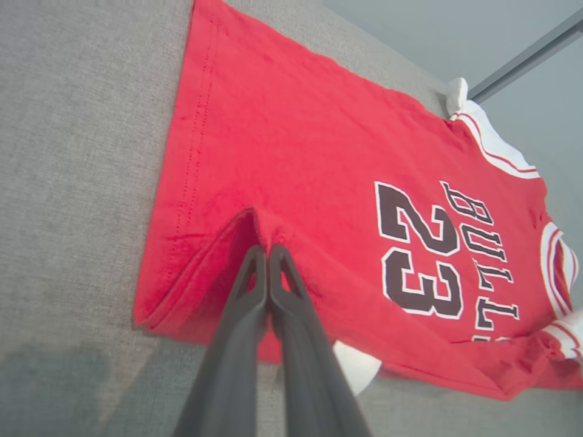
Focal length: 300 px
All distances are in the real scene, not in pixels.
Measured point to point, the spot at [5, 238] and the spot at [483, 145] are 40.1 cm apart.
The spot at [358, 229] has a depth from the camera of 19.6 cm.
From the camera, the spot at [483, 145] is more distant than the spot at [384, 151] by 9.2 cm.
